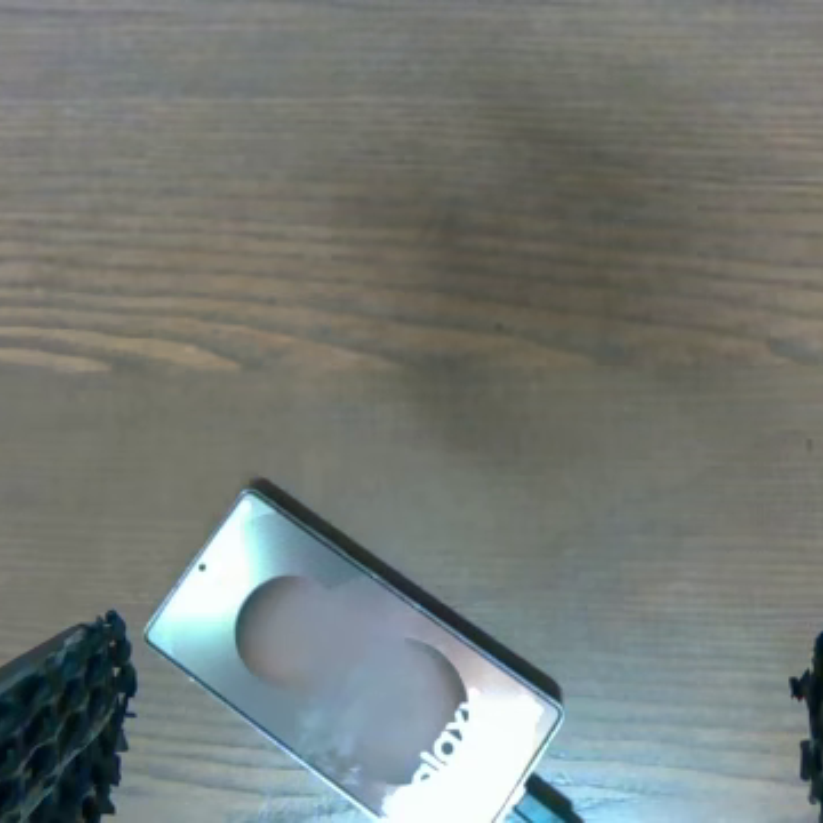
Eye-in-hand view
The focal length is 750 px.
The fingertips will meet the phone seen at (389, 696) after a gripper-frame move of 38 millimeters to the left, 162 millimeters down and 147 millimeters forward.
